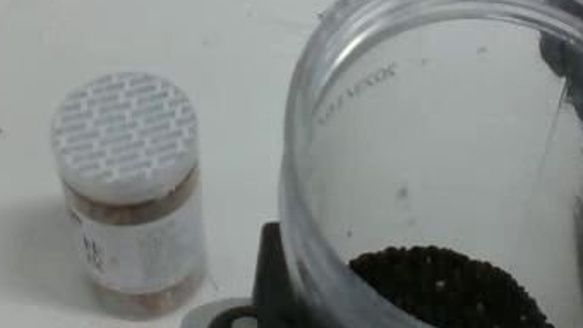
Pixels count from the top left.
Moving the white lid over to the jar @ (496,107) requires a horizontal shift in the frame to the right.
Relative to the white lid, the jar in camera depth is closer.
